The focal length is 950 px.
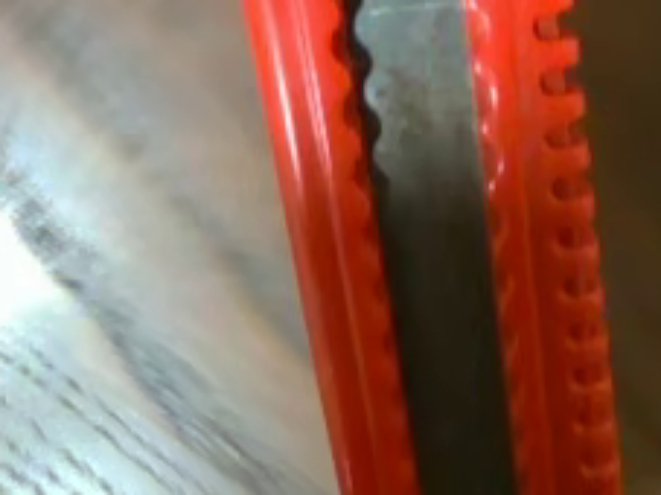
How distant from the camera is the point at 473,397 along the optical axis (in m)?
0.077

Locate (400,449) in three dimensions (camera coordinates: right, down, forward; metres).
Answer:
(0.006, 0.016, 0.076)

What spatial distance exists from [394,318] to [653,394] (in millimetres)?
69

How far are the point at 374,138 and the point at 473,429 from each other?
0.025 meters

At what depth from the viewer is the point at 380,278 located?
7.5cm

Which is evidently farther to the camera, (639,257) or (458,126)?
(639,257)

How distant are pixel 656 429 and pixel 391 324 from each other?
0.073 metres

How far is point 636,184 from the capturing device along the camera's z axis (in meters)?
0.121

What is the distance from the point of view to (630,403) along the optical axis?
13.0 cm

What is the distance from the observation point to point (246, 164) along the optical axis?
123 millimetres

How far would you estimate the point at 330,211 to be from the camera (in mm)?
74

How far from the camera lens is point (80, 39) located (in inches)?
4.73

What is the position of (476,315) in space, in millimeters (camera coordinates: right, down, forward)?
(12, 6, 76)

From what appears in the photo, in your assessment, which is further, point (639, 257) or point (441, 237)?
point (639, 257)

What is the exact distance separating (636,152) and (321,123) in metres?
0.063

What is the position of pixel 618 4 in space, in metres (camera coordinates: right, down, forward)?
(0.036, -0.030, 0.115)

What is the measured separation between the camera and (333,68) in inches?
2.81

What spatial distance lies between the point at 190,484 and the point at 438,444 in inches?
2.64

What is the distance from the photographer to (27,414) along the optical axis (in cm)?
13.4

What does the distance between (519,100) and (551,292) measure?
0.015 m
